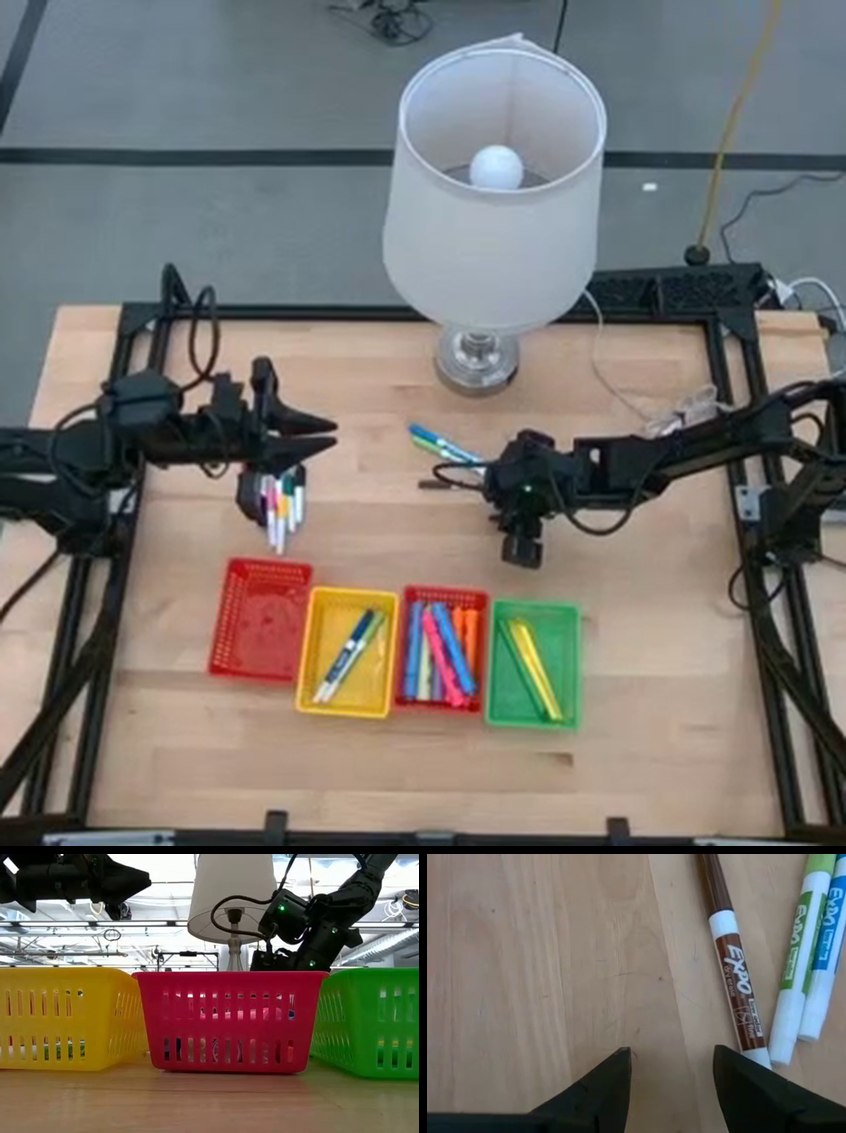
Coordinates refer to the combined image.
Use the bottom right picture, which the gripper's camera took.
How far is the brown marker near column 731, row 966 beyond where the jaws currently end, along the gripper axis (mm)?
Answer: 18 millimeters more.
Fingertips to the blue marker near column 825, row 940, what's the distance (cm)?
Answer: 8.3 centimeters in a straight line.
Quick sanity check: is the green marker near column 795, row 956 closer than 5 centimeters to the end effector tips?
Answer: no
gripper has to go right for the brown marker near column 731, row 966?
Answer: yes
